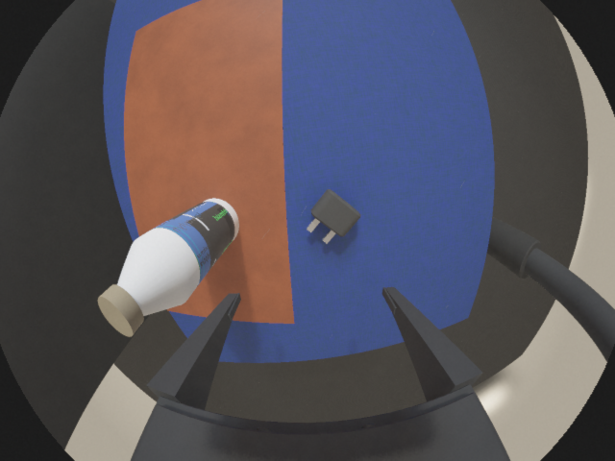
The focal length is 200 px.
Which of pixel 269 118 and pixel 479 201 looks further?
pixel 479 201

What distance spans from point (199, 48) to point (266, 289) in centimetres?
32.8

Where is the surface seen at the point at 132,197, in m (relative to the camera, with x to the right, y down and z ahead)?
(-0.254, -0.048, 0.215)

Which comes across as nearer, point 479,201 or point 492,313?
point 479,201

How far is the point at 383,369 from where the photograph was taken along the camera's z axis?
163.1cm

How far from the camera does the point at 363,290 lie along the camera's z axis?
0.865 ft

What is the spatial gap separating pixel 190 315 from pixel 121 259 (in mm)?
431

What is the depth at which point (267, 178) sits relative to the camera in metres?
0.211

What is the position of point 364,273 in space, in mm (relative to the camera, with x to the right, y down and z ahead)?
(74, 55, 254)

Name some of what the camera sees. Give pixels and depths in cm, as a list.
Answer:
- bottle (169, 264): 10.8 cm
- charger (333, 215): 20.4 cm

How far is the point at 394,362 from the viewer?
1593 millimetres

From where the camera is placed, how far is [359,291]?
0.867 feet

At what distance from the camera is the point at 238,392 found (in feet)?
6.118

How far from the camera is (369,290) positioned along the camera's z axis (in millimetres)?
264

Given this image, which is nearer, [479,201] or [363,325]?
[479,201]

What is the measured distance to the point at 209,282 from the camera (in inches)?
10.28

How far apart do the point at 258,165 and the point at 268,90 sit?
0.275 feet

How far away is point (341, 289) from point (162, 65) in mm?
389
